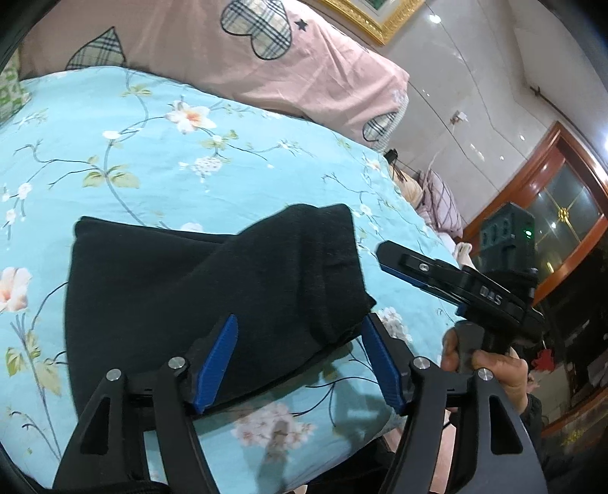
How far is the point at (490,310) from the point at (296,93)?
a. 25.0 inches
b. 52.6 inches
a
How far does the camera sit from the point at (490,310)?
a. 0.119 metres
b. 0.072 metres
a
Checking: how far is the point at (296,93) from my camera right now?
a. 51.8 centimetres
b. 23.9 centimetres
a
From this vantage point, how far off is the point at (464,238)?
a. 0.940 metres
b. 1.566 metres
b
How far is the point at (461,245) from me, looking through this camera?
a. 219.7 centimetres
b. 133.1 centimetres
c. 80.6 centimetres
b
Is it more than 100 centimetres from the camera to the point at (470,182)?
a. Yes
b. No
a
